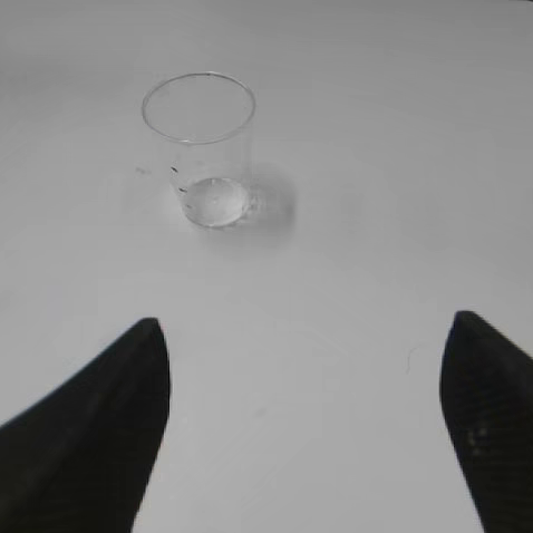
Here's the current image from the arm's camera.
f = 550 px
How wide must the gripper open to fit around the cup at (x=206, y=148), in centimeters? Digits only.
5.8

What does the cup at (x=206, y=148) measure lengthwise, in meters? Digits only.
0.105

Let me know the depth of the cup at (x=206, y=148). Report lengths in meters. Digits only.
0.332

